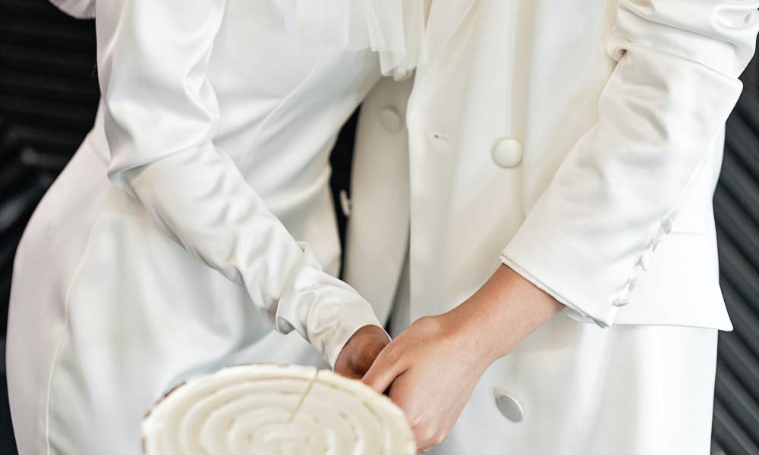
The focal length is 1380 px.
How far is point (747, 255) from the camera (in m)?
1.919
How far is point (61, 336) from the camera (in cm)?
155.8
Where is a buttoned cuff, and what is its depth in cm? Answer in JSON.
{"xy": [559, 298], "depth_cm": 138.8}
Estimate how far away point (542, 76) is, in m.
1.426
